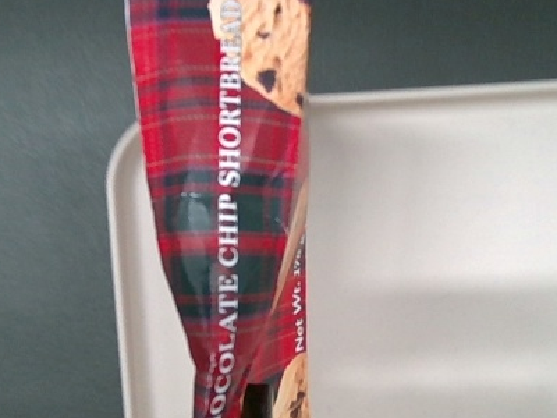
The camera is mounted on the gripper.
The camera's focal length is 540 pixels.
Prompt: Give me the range from the camera to the red cookie box @ (230, 199). Measure in m. A rough figure will do. Answer in JSON.
Response: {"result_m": 0.10}

Prompt: How far off is the point at (92, 131) from the point at (333, 96), in m? A rough figure will do. Answer in JSON.
Response: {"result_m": 0.11}

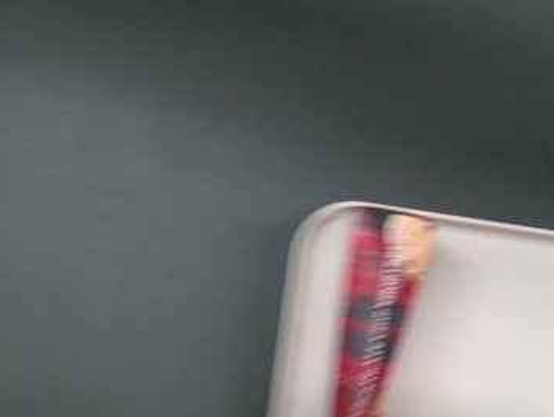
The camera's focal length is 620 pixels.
Prompt: Give me the range from the camera to the box @ (372, 346). Measure in m. A rough figure will do. Answer in JSON.
Response: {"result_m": 0.32}

Prompt: How far off is the point at (548, 156) from the box @ (372, 346), in m? A rough figure will do. Answer in JSON.
Response: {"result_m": 0.17}

